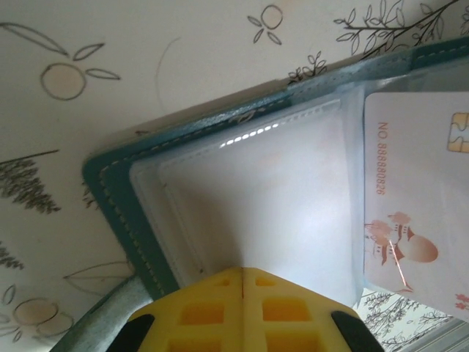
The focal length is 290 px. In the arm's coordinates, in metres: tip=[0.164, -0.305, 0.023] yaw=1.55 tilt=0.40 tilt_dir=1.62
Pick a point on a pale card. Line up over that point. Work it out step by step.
Pale card: at (418, 184)
Spot straight below the gripper: (231, 261)
Gap right in the image ≈ 0.052 m
Gap up in the image ≈ 0.031 m
Image right, in the arm's axes = (cos(yaw), sin(yaw)) = (cos(1.55), sin(1.55)) = (0.021, 1.000)
Image up, in the arm's axes = (-sin(yaw), cos(yaw)) = (-1.000, 0.021)
Move = gap right × image right + gap up × image up = 0.052 × (0.021, 1.000) + 0.031 × (-1.000, 0.021) = (-0.030, 0.053) m
Goal = tip + move = (0.164, -0.305) + (-0.030, 0.053) = (0.134, -0.252) m
Length of the move = √((-0.030)² + 0.053²) = 0.061 m
Already lined up (within 0.02 m)? 0.061 ≥ 0.02, so no
